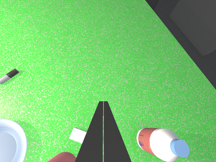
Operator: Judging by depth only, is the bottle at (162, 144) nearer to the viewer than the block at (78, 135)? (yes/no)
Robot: yes
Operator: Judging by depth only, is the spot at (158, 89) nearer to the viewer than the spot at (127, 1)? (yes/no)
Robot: yes
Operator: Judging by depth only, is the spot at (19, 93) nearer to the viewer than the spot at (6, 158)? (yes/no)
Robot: no
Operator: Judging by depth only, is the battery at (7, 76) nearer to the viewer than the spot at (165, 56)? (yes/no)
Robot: yes
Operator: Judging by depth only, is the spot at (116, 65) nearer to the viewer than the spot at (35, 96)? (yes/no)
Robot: no
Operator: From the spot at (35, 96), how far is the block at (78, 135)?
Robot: 19.6 cm
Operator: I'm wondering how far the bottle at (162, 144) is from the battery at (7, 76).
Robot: 50.0 cm
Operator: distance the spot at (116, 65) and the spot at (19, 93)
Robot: 36.0 cm
